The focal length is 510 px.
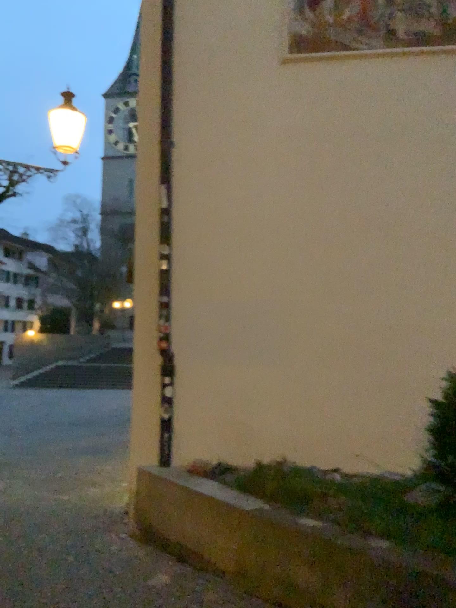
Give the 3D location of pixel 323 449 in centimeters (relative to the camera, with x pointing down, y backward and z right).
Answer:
(129, -433, 82)

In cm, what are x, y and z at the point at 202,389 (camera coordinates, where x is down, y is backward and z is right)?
(82, -451, -22)

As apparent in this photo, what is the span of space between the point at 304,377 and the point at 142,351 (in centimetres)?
142

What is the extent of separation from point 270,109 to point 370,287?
1.84 metres

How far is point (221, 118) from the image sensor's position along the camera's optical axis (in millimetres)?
4672

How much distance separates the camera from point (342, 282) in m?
4.43

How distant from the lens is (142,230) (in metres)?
4.59

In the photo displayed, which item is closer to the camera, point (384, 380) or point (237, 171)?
point (384, 380)

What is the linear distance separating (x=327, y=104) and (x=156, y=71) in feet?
5.12

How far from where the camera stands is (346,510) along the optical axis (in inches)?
123

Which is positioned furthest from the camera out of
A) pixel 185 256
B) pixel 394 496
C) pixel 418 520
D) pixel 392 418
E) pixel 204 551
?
pixel 185 256

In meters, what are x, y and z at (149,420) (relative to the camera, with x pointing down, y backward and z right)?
(1.08, -4.48, -0.68)

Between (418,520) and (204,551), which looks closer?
(418,520)

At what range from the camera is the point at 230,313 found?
4.53m

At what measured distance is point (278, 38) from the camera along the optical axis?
4641mm

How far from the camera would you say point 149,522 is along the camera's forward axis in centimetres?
427

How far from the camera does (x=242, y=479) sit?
3.88 metres

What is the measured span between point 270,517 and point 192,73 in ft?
12.5

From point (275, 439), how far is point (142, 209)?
2353 mm

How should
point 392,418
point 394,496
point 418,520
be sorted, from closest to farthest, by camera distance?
point 418,520 < point 394,496 < point 392,418

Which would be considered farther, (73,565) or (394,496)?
(73,565)

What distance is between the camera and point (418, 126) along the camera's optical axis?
443 centimetres

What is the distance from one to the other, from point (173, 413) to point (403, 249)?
8.06 ft
